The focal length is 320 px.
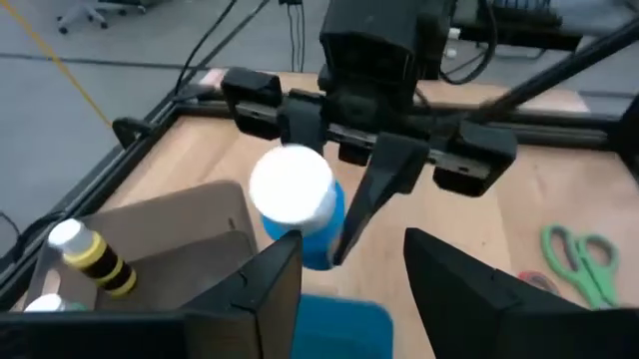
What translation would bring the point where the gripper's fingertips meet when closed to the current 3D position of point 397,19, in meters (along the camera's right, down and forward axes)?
(0.026, -0.098, 0.044)

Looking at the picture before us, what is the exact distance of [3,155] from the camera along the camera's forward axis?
1.933m

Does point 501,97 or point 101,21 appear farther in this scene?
point 101,21

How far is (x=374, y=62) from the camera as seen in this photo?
177 millimetres

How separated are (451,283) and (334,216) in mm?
53

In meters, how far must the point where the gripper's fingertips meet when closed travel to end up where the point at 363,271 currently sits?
0.268

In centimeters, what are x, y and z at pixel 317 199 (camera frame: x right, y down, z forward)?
(-0.2, 0.5, 10.3)

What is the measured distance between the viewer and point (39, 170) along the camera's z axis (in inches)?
71.63

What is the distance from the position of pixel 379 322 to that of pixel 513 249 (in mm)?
200

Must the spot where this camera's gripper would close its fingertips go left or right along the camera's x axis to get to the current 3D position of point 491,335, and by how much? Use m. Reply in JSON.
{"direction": "right", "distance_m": 0.022}

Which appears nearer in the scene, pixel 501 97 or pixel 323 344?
pixel 323 344

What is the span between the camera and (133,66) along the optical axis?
2748mm

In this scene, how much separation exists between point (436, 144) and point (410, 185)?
3.0 cm

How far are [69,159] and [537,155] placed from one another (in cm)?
228.7

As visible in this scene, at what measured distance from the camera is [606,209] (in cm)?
40.4

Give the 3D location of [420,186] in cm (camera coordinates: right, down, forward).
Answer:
(13.6, 0.5, 44.7)

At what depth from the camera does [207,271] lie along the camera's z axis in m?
0.369

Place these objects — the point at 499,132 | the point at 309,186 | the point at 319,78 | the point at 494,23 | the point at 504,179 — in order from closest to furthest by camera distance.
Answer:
the point at 309,186, the point at 499,132, the point at 319,78, the point at 504,179, the point at 494,23

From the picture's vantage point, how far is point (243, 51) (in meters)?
2.788

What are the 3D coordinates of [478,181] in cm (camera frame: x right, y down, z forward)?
(10.0, -0.1, 20.5)

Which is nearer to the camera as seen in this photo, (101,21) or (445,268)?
(445,268)

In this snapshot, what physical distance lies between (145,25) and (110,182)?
372.5cm

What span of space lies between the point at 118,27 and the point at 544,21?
4012 millimetres

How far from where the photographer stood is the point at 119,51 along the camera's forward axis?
2.972 m

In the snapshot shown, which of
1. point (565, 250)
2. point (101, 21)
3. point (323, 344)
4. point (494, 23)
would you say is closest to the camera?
point (323, 344)

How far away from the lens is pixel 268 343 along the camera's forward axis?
6.6 centimetres

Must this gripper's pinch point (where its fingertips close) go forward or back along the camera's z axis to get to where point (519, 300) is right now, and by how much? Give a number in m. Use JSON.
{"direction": "back", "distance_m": 0.050}
